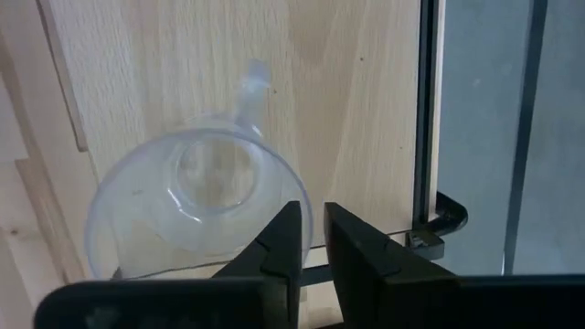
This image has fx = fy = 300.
* **the handle at (x=248, y=87) observed depth:** 17 centimeters
* **which nearer pixel (x=547, y=68) or pixel (x=280, y=134):** pixel (x=280, y=134)
* **pixel (x=398, y=200) depth:** 21 centimeters
* **pixel (x=113, y=57) vs pixel (x=466, y=97) farther:** pixel (x=466, y=97)
* **camera depth of pixel (x=125, y=168):** 17 centimeters
* **distance from the handle at (x=248, y=87) to pixel (x=113, y=57):** 7 centimeters
* **depth to pixel (x=451, y=49):** 104 centimeters
